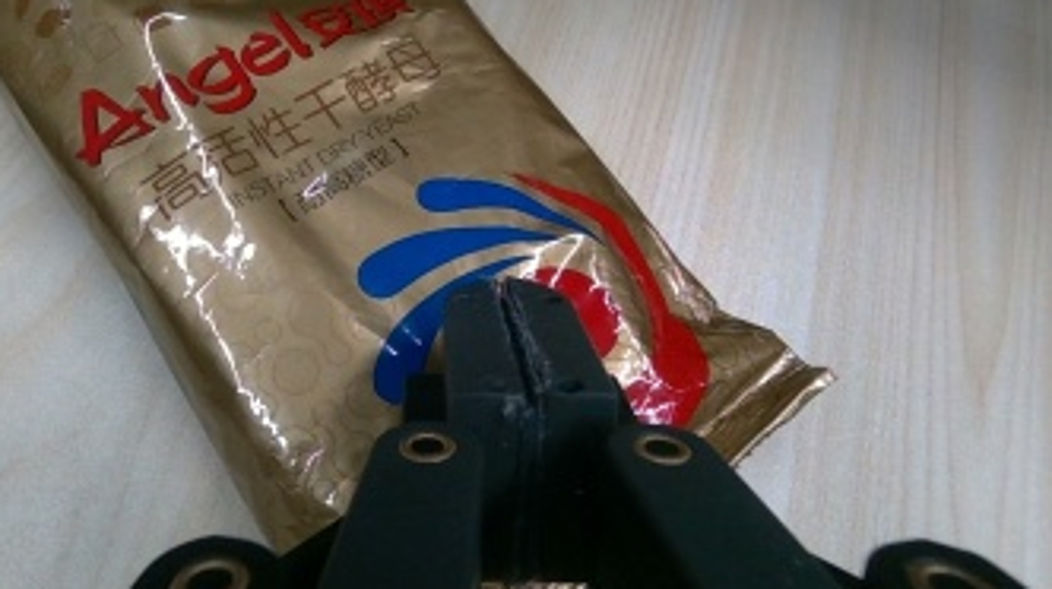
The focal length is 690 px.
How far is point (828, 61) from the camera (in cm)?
17.4
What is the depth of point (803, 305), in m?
0.147
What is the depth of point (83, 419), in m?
0.120
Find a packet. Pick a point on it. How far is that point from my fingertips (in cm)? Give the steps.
Where the fingertips would meet: pixel (499, 340), depth ≈ 11.4 cm
Packet: pixel (321, 159), depth ≈ 11.8 cm
Ahead = object depth − fingertip depth = 11.8 − 11.4 = 0.4 cm
Right of the fingertips ≈ -3.0 cm
Down from the fingertips ≈ -3.1 cm
Straight-line distance = √(ahead² + right² + down²) = √(0.4² + (-3.0)² + (-3.1)²) = 4.3 cm
